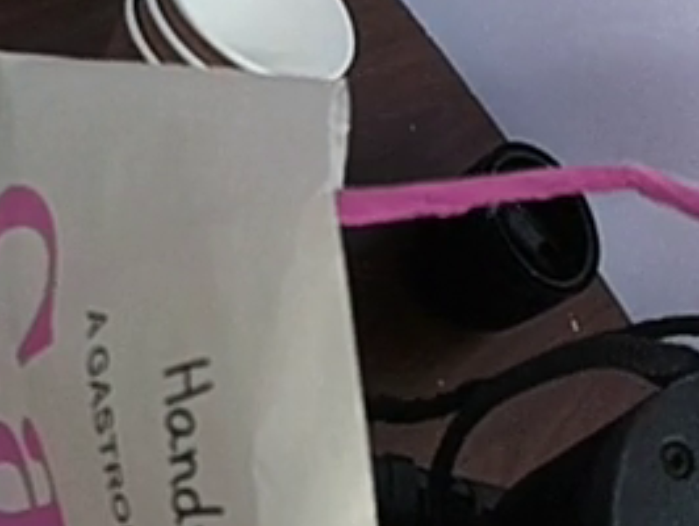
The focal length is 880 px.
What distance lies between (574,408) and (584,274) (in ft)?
0.348

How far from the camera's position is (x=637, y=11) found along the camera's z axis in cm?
59.2

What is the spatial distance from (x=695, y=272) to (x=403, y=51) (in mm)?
267

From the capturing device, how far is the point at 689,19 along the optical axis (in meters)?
0.574

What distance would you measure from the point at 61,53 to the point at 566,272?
0.952ft

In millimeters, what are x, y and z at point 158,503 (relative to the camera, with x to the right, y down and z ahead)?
(-25, 31, 111)

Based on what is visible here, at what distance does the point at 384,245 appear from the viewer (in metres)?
0.497

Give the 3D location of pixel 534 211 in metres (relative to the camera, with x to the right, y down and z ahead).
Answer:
(0.106, -0.030, 0.499)

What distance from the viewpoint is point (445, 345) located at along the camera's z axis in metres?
0.490

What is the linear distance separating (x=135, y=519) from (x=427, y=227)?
1.269ft

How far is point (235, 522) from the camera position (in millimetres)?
99

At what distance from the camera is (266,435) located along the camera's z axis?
98 millimetres

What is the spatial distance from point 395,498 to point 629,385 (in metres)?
0.445

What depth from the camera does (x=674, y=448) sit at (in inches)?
5.22

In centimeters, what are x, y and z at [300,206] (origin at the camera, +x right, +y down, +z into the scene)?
(-0.6, -0.7, 10.5)

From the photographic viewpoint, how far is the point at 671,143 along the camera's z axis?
2.015 ft

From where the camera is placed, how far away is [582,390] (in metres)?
0.553
